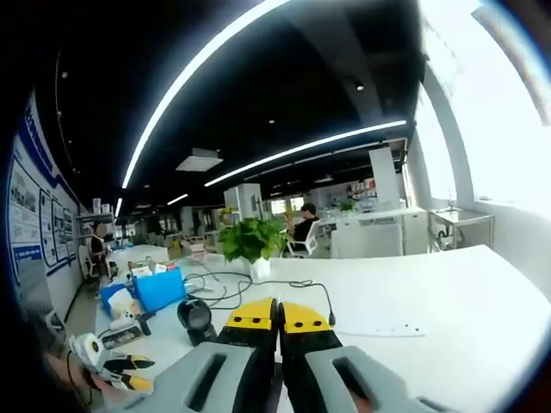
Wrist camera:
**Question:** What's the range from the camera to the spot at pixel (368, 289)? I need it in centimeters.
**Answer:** 56.0cm

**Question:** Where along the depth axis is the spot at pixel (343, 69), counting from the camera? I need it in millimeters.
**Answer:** 1758mm

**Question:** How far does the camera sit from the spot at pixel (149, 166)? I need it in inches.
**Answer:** 137.1in

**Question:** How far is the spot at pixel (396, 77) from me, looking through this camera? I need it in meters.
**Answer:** 1.760m

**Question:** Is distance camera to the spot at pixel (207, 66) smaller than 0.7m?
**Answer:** No

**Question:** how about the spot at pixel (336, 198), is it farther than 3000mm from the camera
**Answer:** Yes

